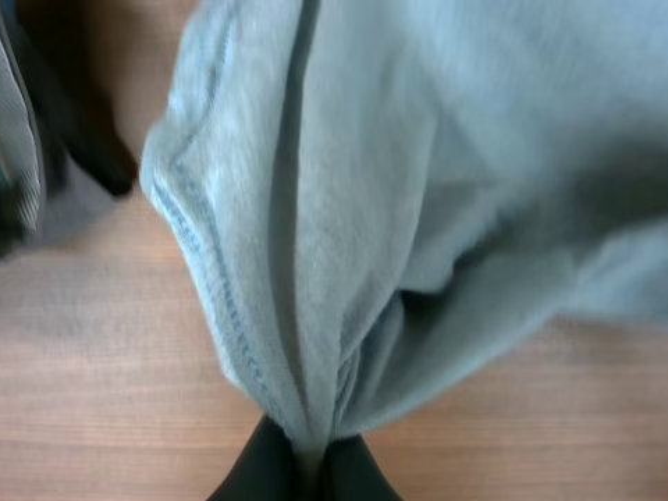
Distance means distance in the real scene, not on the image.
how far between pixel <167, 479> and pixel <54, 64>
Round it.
Approximately 29 cm.

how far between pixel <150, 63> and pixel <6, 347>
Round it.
Approximately 20 cm.

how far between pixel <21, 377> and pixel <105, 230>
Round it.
Approximately 12 cm.

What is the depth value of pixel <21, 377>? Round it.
Depth: 28 cm.

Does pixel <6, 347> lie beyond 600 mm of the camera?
No.

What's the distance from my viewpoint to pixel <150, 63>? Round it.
Around 21 cm.

